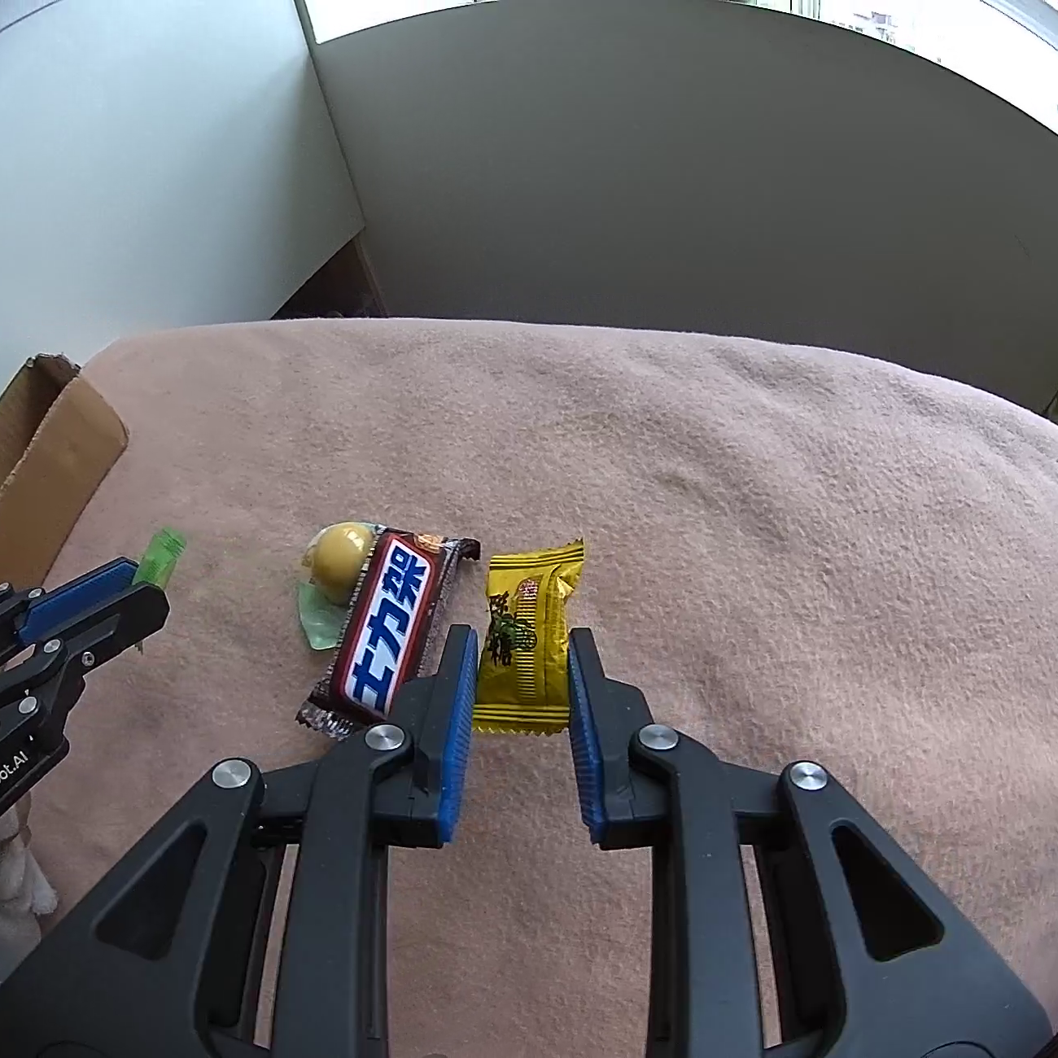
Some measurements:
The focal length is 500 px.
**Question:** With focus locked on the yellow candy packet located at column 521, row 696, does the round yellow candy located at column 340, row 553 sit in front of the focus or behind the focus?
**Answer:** behind the focus

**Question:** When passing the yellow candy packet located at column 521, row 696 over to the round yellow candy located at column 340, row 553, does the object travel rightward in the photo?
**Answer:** no

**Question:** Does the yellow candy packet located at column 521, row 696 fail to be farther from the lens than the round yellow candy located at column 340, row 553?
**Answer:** yes

